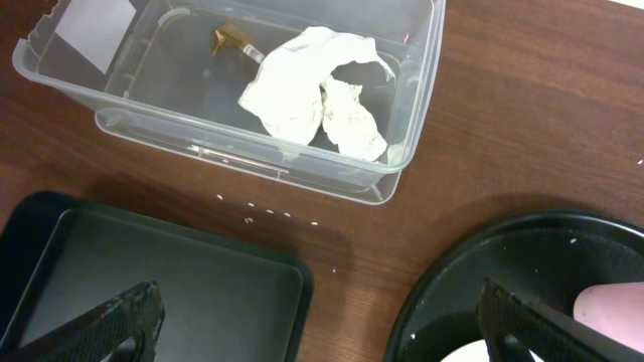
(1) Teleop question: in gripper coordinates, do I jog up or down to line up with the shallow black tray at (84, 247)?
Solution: down
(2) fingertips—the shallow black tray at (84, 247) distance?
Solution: ~32.3 cm
